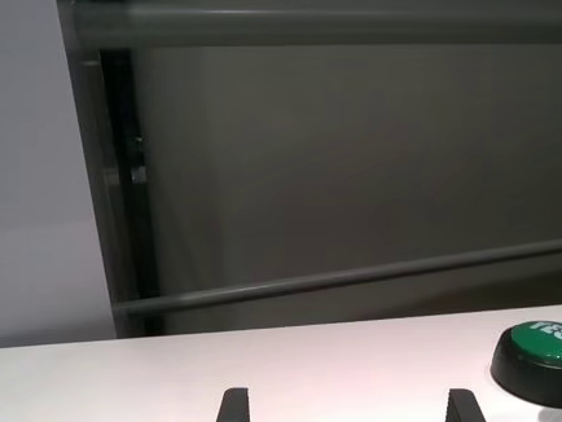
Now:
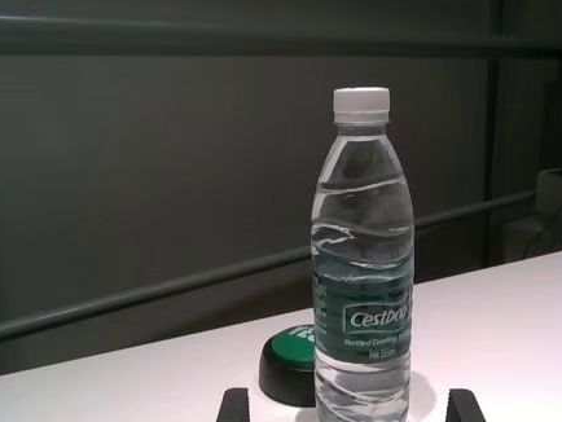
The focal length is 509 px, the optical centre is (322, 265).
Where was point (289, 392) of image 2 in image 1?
[530, 388]
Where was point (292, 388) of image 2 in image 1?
[533, 384]
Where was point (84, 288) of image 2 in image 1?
[292, 265]
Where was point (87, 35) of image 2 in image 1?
[333, 25]
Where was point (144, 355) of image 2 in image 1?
[368, 330]
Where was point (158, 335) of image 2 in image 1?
[350, 319]
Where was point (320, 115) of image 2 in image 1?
[537, 110]
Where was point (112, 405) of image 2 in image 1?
[345, 372]
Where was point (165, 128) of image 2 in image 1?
[380, 118]
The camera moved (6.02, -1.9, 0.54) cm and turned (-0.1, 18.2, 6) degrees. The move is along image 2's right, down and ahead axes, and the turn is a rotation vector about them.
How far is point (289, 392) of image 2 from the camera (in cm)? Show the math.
Match in image 1: (530, 388)
Lens distortion: small
Without the rotation = (530, 388) rotated by (0.1, -18.2, -6) degrees = (369, 365)
Disparity in x = 369 - 289 = 80 px
Pixels from centre = 369 - 322 = 47 px
Depth = (focal length × move right - pixels from centre × move ahead) / disparity = (509 × 6.02 - 47 × 0.54) / 80 = (3064.18 - 25.38) / 80 = 3038.8 / 80 = 38.0 cm
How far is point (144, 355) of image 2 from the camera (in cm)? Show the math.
Match in image 1: (368, 330)
Lens distortion: small
Without the rotation = (368, 330) rotated by (0.1, -18.2, -6) degrees = (211, 334)
Disparity in x = 211 - 144 = 67 px
Pixels from centre = 211 - 322 = -111 px
Depth = (focal length × move right - pixels from centre × move ahead) / disparity = (509 × 6.02 - (-111) × 0.54) / 67 = (3064.18 - (-59.94)) / 67 = 3124.12 / 67 = 46.6 cm
